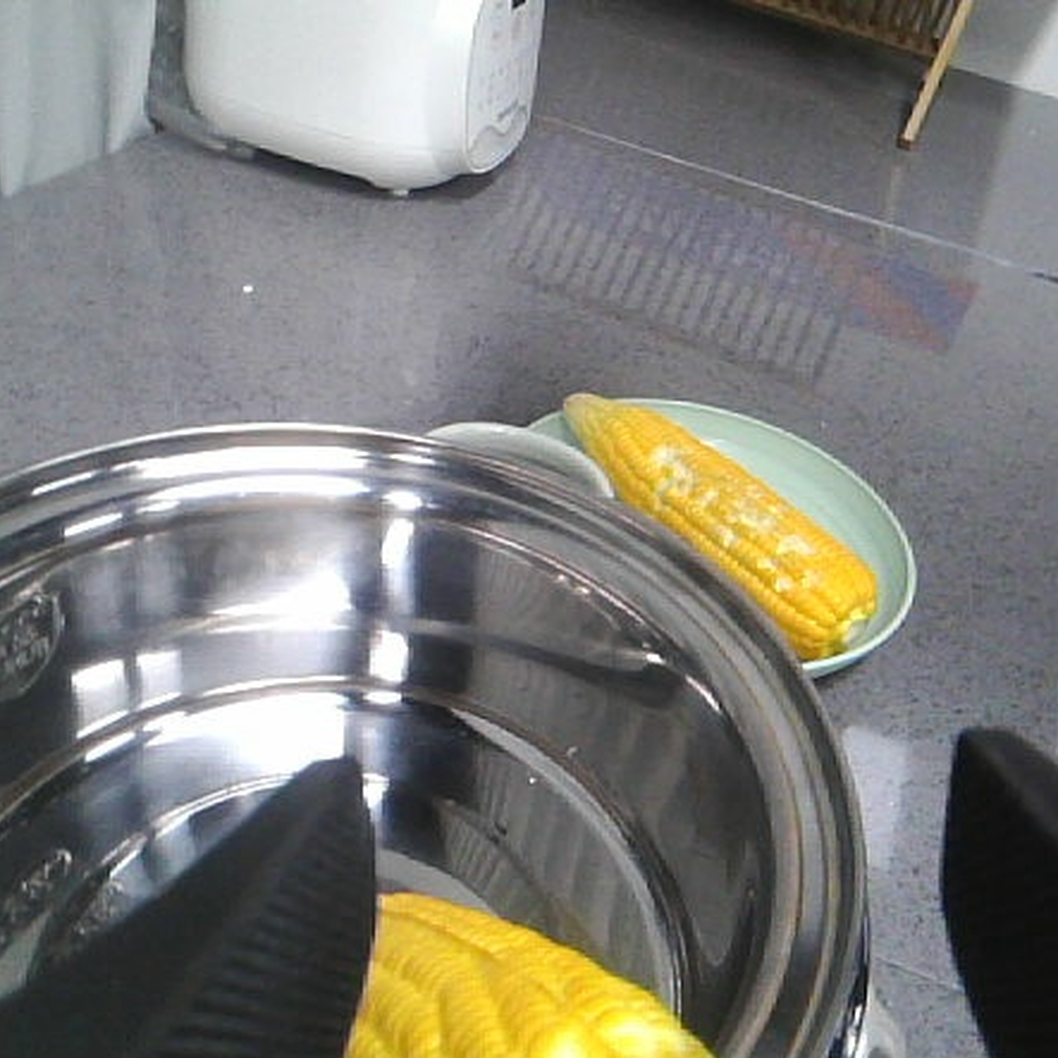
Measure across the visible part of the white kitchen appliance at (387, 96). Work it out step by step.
True span ≈ 22.5 cm
Opposite edges: (192, 96), (531, 96)
Span in pixels = 531 − 192 = 339 px
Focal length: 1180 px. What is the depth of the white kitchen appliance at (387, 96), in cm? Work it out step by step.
Depth = focal length × true span ÷ span in pixels = 1180 × 22.5 ÷ 339 = 78.3 cm
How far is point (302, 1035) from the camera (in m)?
0.098
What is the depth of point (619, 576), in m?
0.328
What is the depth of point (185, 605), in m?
0.327
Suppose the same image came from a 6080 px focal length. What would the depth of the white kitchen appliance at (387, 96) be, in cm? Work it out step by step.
Depth = focal length × true span ÷ span in pixels = 6080 × 22.5 ÷ 339 = 403.5 cm
